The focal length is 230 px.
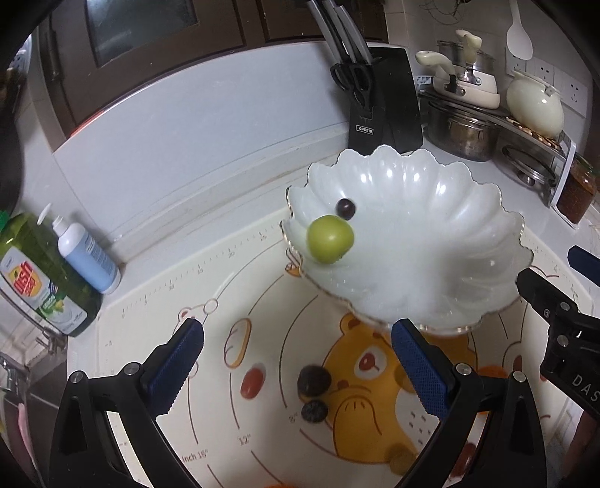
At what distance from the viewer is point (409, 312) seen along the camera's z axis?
0.664 ft

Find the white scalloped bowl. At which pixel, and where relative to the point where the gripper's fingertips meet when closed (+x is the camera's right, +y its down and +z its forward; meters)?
(469, 232), offset (0.228, -0.064, 0.112)

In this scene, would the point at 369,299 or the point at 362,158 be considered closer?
the point at 369,299

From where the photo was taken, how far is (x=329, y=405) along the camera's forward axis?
167mm

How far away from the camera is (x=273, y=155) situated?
397mm

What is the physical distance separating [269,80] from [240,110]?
0.073m

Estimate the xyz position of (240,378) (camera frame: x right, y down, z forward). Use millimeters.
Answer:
(-55, 119, 195)

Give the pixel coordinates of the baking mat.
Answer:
(215, 388)

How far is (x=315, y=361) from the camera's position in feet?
0.645

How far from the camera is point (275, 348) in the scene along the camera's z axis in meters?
0.211

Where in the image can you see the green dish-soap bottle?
[34, 277]

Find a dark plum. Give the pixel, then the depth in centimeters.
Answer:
(314, 381), 16.6 centimeters

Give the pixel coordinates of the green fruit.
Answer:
[331, 240]

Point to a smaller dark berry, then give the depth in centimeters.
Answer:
[314,411], 15.4 centimeters

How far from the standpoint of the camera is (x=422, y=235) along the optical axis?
0.264 meters

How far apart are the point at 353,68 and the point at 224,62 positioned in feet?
0.660

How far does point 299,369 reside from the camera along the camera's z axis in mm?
194

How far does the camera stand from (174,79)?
0.229 metres

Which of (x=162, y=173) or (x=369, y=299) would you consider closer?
(x=369, y=299)

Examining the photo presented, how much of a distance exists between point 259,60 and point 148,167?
0.249 metres

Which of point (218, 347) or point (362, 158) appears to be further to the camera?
point (362, 158)

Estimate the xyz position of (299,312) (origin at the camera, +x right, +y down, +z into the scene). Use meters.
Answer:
(0.002, 0.060, 0.234)

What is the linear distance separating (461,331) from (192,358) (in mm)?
160
